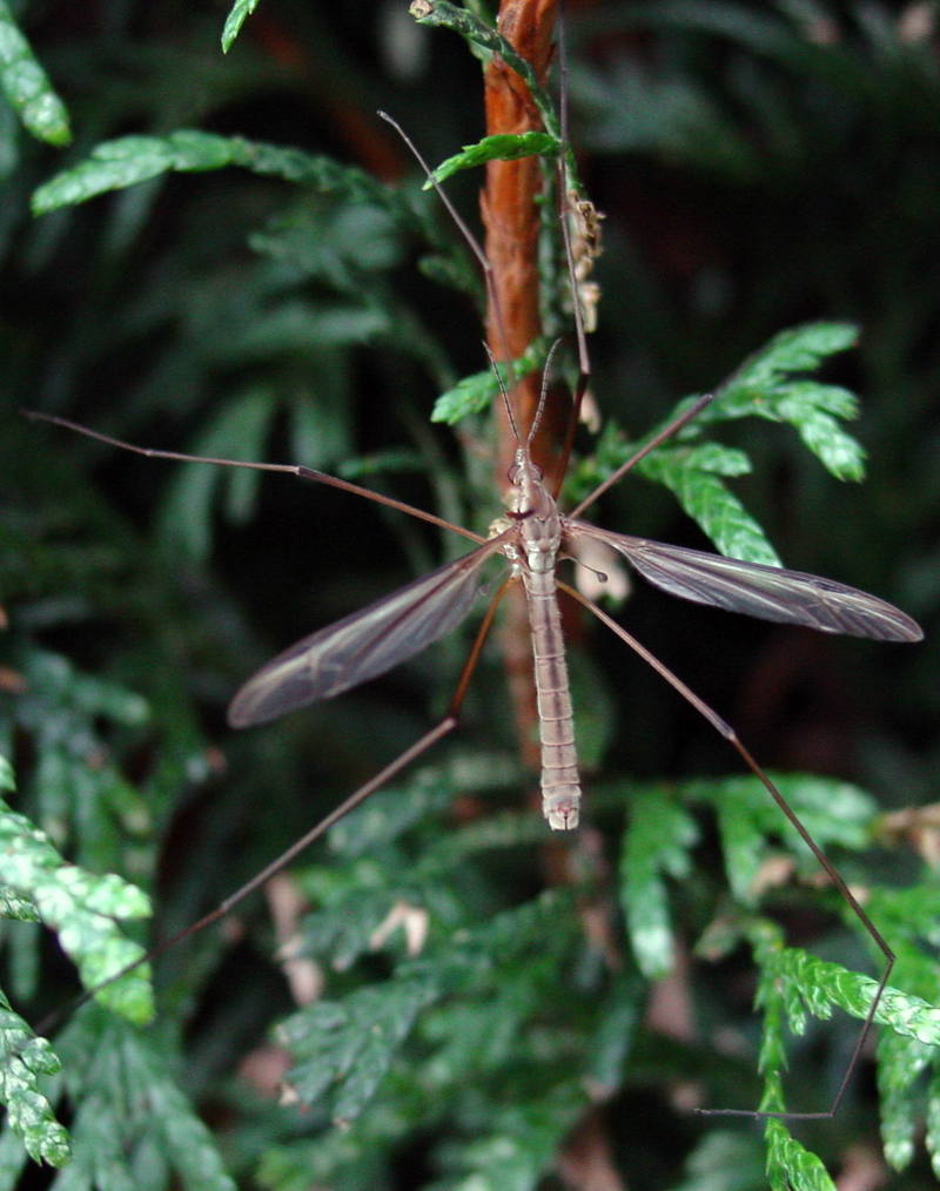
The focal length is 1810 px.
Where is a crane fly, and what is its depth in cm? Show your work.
Pixel: (536, 576)
Opposite edges: (44, 418), (915, 640)
Apparent span = √((915 − 44)² + (640 − 418)²) = 899 px
Real span ≈ 6.2 cm
Distance = focal length × real span / apparent span = 1810 × 6.2 / 899 = 12.5 cm
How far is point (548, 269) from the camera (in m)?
0.125
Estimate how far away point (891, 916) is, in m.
0.129
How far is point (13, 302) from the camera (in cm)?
16.3
